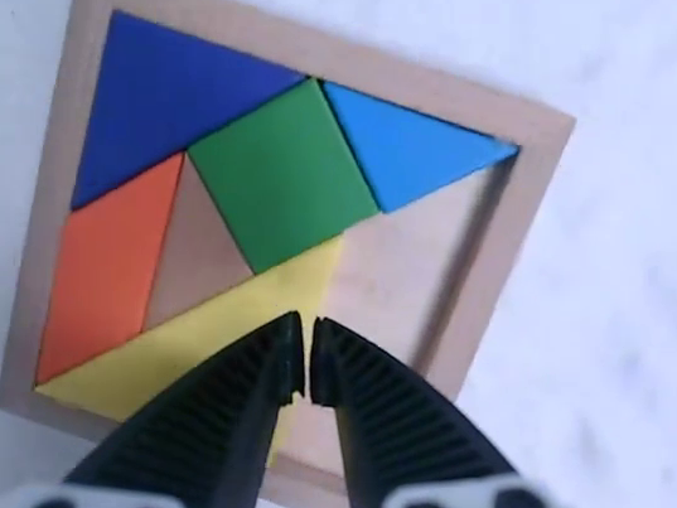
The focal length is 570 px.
In this picture, how far from the camera is the point at (296, 114)? [centimeters] Tell me briefly.
It's 15.7 centimeters away.
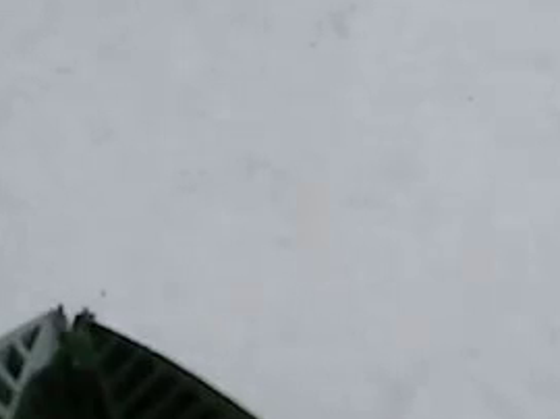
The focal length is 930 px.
In this picture, how far from the camera is the point at (542, 131)? [centimeters] Tell me briefly.
It's 18.2 centimeters away.
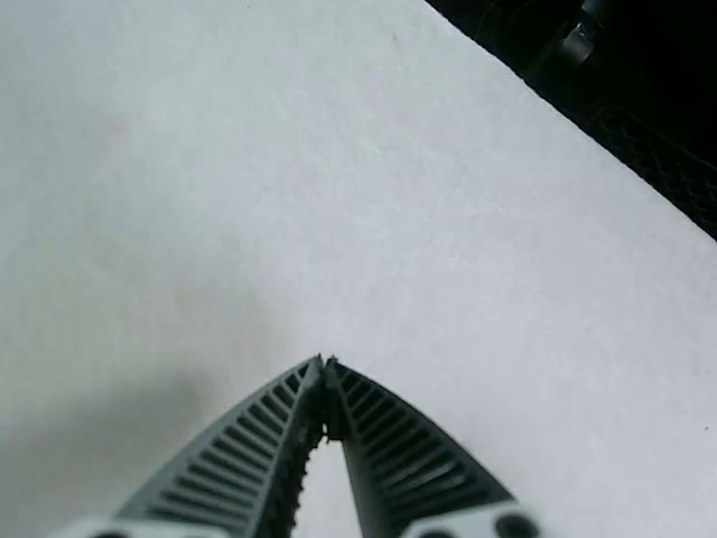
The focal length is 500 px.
In this picture, how far from the camera is the point at (252, 131)? [centimeters] Tell me briefly.
It's 17.6 centimeters away.
